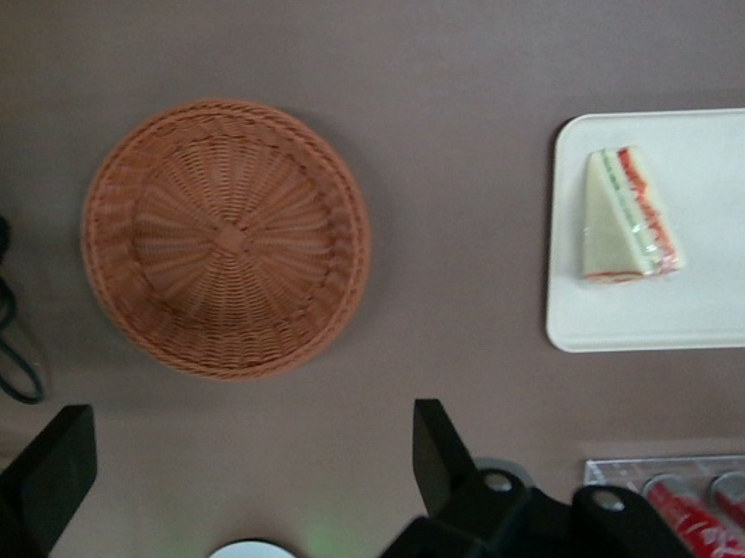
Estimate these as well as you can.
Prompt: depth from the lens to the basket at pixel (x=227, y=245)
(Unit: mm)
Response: 596 mm

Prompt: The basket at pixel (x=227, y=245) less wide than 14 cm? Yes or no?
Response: No

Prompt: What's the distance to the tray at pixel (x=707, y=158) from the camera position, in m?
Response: 0.575 m

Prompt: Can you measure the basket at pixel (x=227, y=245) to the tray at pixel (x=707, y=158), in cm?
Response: 52.3 cm

